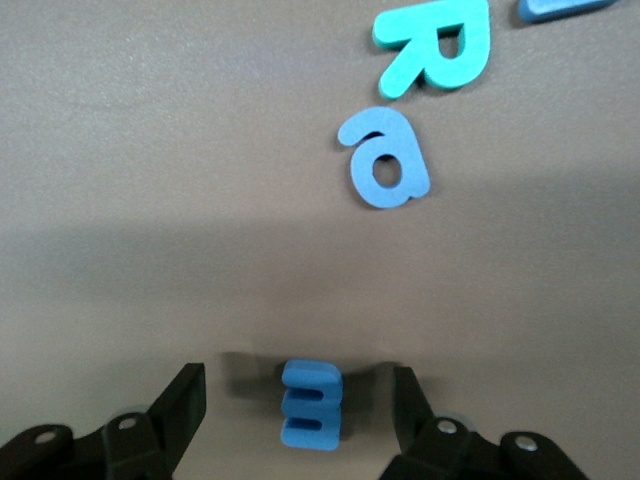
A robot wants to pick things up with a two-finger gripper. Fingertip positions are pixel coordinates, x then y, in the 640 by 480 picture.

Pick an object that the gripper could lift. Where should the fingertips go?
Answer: [[314, 342], [315, 456]]

